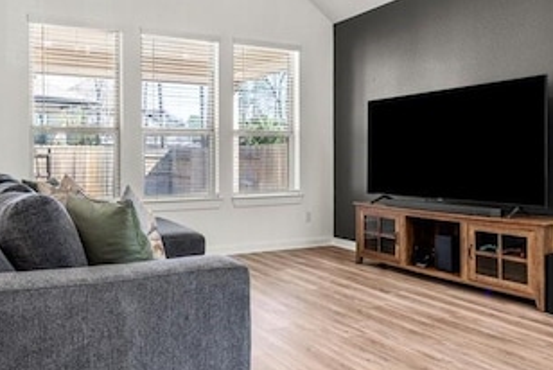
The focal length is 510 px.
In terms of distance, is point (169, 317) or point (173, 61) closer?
point (169, 317)

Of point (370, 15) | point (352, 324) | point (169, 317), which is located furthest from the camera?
point (370, 15)

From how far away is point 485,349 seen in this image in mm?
2982

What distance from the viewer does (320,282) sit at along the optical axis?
4367 millimetres

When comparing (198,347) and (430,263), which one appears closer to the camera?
(198,347)

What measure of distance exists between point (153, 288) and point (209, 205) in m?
3.75

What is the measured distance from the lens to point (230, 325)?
1.81m

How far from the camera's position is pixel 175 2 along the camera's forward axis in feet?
16.7

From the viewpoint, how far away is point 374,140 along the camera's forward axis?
207 inches

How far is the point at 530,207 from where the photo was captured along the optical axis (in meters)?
4.04

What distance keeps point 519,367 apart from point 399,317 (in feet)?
2.87

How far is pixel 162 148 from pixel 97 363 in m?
3.73

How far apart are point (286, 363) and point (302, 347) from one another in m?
0.26

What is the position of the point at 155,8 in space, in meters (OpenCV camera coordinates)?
(-1.25, -1.79, 4.98)

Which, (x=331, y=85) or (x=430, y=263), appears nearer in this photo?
(x=430, y=263)

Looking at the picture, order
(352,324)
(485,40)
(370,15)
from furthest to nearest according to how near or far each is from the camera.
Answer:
(370,15) > (485,40) > (352,324)

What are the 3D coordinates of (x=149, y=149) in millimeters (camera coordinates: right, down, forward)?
(-1314, -356, 5015)

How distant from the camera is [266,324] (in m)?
3.25

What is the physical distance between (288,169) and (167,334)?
173 inches

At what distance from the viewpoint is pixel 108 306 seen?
5.11 feet

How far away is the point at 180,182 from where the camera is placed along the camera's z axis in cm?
523

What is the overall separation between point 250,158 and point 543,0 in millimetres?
2986

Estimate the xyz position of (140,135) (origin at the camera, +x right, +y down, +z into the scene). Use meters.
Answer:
(-1.38, -0.49, 4.93)
